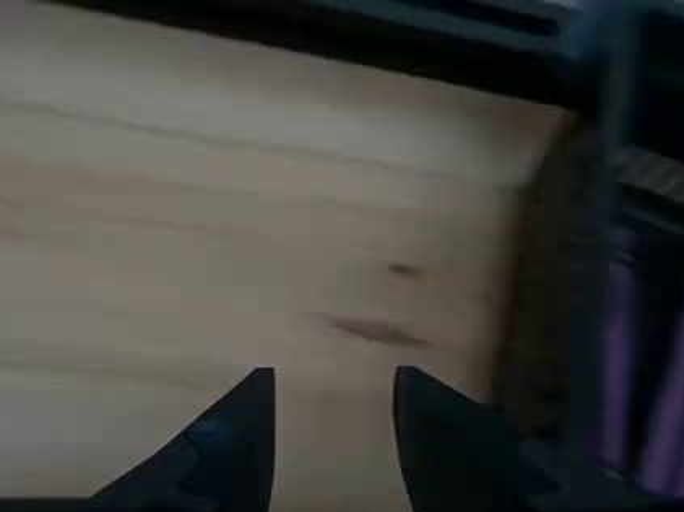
> From the jaws, how far left or right is the purple crayon at column 676, row 399? Use cm. Round it.
Right: 10 centimetres
> Would a 2 centimetres advance of the TCP along its approach vector fall short of the purple crayon at column 676, row 399? Return a boolean.
True
> Looking at the wrist feed, should the fingers be moved up or down to point at the purple crayon at column 676, row 399?
Down
